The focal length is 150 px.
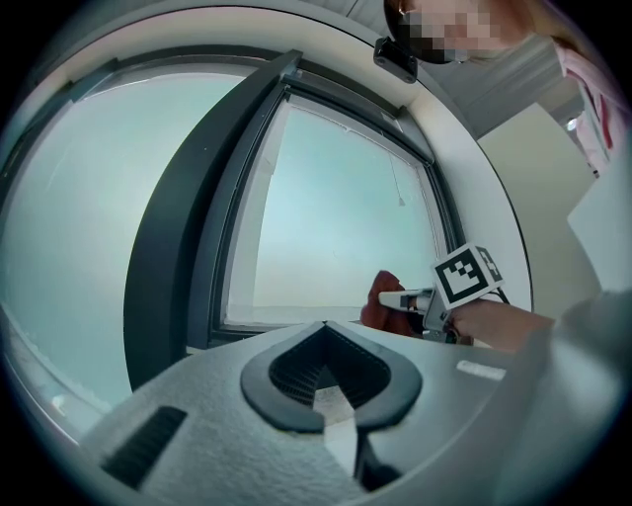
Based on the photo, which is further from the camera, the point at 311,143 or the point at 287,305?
the point at 311,143

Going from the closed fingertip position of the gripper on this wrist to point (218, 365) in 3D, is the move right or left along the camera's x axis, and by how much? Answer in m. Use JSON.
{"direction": "left", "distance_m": 0.054}

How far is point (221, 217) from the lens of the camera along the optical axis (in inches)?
7.89

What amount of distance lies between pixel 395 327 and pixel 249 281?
28.7 cm

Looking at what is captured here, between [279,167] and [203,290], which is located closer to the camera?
[203,290]

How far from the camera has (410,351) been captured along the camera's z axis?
2.41 inches

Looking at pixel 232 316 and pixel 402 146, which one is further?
pixel 402 146

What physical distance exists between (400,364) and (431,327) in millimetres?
157

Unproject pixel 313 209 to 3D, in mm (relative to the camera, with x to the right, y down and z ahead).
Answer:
(-15, -108, 369)

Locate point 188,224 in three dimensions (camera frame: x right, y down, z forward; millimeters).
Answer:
(-172, -35, 157)

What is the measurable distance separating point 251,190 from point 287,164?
0.437 ft

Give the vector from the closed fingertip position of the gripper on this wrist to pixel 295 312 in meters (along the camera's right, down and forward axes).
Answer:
(-0.057, 0.073, 0.184)

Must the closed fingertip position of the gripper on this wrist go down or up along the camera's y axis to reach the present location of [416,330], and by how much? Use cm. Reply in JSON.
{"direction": "down", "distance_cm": 8.3}

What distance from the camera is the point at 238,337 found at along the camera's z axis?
0.19 metres

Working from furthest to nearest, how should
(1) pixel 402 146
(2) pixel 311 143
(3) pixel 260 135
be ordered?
1. (1) pixel 402 146
2. (2) pixel 311 143
3. (3) pixel 260 135

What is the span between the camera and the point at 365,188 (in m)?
0.47

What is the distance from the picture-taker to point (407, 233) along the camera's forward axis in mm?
509

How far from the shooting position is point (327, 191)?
0.40m

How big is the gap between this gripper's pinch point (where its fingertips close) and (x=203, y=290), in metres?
0.17

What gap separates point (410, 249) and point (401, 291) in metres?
0.33

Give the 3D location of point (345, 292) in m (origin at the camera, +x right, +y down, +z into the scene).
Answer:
(0.061, 0.097, 0.350)

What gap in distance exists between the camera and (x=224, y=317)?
22.5 cm

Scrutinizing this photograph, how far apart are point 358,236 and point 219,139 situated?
15.17 inches

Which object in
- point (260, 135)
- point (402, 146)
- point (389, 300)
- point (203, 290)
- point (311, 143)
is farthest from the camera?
point (402, 146)

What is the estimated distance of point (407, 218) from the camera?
53.3cm

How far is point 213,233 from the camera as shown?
0.19m

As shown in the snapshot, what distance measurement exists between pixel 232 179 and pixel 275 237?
0.469 feet
